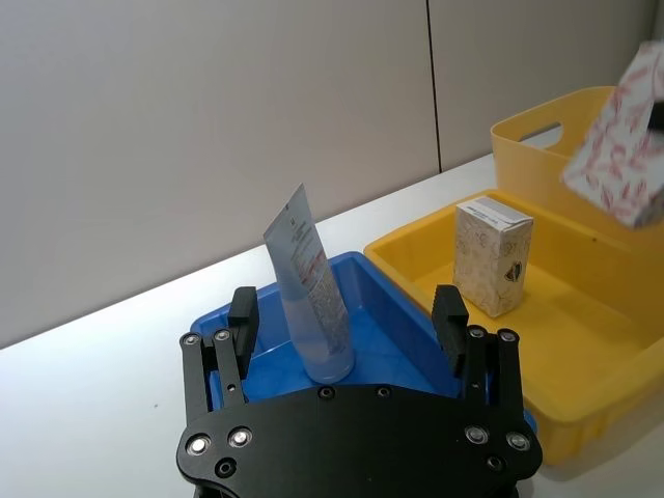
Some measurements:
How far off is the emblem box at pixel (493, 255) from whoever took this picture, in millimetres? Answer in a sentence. In camera coordinates, the emblem box at pixel (493, 255) has a depth of 344 mm.
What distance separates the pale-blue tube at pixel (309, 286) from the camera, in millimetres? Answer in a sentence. The distance from the camera to the pale-blue tube at pixel (309, 286) is 267 mm.
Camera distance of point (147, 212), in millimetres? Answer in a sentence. Measured from the camera, point (147, 212) is 470 mm away.
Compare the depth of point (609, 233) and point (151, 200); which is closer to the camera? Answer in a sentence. Point (609, 233) and point (151, 200) differ in depth, and the closer of them is point (609, 233).
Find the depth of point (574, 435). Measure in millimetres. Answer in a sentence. Point (574, 435) sits 244 mm from the camera.
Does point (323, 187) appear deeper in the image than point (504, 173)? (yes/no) yes
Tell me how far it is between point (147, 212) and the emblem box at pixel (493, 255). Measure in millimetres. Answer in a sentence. A straight line from point (147, 212) to the emblem box at pixel (493, 255) would be 374 mm long.
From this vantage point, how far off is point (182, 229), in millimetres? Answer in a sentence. In camera coordinates, point (182, 229) has a depth of 499 mm.
